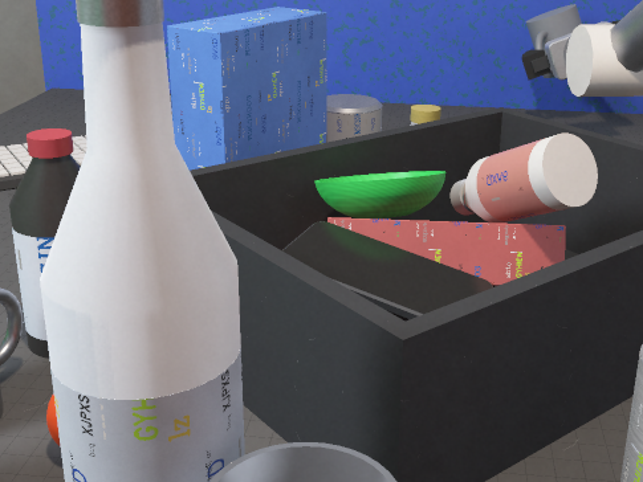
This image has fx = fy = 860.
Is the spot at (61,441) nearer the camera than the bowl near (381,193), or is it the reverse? the spot at (61,441)
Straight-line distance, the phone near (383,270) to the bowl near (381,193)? ~7.4 centimetres
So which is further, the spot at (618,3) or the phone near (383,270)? the spot at (618,3)
